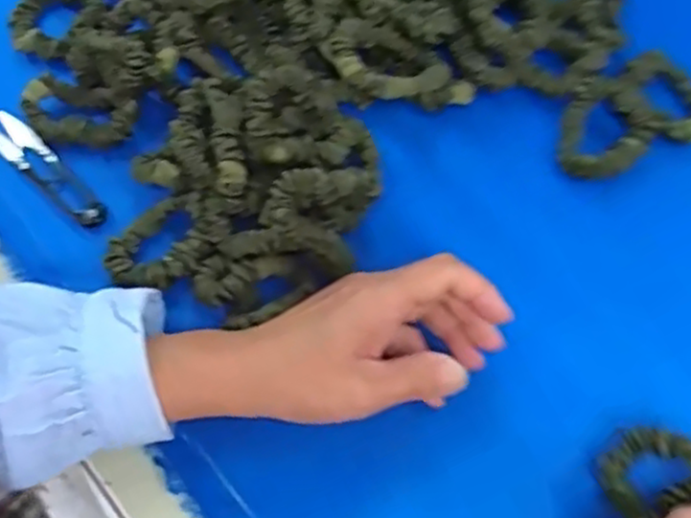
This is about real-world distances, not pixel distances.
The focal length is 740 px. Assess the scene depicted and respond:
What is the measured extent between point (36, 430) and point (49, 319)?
0.057 m

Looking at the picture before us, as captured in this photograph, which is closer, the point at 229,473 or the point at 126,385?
the point at 126,385

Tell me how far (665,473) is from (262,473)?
0.214 meters

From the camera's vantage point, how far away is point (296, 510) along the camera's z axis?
15.95 inches

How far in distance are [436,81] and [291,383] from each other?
20.8 centimetres

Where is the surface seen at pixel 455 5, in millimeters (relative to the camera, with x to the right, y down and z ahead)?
(69, -160, 463)

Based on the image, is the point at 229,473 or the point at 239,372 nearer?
the point at 239,372

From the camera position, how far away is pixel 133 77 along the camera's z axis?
0.438 meters

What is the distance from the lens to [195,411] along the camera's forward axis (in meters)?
0.370

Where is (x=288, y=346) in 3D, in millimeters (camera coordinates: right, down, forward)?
(-28, 43, 364)

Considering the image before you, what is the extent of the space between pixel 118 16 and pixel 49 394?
0.843 feet

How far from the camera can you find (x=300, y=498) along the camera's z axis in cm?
40.9

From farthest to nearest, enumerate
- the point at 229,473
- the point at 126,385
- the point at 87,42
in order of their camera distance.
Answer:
1. the point at 87,42
2. the point at 229,473
3. the point at 126,385

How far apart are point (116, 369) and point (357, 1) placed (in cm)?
26.2

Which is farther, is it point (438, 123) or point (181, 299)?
point (438, 123)

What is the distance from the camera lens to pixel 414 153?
1.590 ft

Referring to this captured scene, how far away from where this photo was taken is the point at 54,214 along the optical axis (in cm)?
44.7

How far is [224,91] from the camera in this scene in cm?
45.3

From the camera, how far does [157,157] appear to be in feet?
1.448

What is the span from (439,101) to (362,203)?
85mm

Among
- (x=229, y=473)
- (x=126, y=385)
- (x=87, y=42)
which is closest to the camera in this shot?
(x=126, y=385)

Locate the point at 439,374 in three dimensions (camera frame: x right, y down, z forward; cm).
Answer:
(4.8, 5.9, 37.8)

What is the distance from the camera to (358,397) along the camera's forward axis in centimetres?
36.5
